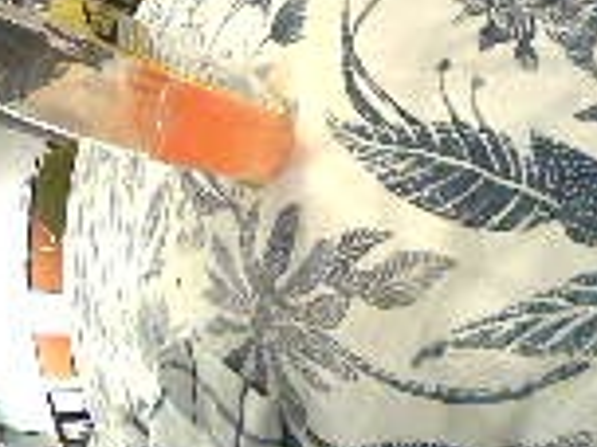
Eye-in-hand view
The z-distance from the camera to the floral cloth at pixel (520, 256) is 2.7 inches.
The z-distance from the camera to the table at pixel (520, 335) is 2.7 inches.
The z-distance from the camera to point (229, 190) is 6.3 inches.
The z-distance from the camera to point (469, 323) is 3.1 inches.
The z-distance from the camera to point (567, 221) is 2.4 inches.
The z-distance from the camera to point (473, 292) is 3.1 inches.
